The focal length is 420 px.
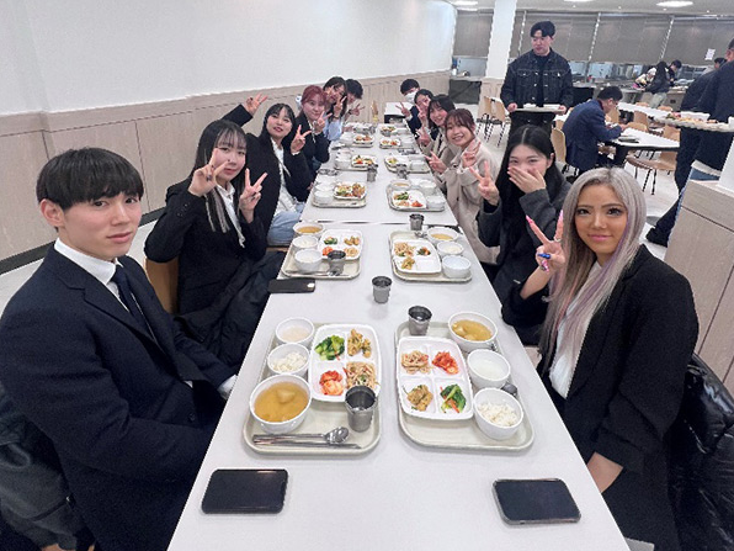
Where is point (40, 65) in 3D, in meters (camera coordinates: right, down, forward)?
(-2.46, -1.58, 3.13)

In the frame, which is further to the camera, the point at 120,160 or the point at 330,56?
the point at 330,56

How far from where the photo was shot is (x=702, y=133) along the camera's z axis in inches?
136

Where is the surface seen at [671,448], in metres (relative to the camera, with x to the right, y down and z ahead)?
(0.79, 0.45, 1.08)

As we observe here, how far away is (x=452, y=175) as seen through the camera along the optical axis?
300 cm

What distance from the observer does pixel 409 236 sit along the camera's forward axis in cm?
215

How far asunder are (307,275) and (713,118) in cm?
485

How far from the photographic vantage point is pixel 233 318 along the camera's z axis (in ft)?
6.22

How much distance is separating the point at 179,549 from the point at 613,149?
6760 mm

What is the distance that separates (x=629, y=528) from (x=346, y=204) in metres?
2.04

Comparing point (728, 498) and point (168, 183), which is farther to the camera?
point (168, 183)

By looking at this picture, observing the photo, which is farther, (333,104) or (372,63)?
(372,63)

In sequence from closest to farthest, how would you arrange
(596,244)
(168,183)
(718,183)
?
(596,244), (718,183), (168,183)

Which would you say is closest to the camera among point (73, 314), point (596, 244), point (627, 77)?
point (73, 314)

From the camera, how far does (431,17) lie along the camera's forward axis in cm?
1149

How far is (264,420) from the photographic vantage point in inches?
39.1

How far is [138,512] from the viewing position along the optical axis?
3.61 feet

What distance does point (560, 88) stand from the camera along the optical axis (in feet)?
16.6

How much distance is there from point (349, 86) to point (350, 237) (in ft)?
14.2

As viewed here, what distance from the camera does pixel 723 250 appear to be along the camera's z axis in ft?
7.19

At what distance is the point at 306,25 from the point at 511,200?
19.7 feet

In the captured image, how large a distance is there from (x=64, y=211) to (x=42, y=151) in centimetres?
305

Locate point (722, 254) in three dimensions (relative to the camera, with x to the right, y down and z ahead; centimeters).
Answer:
(188, -11, 220)
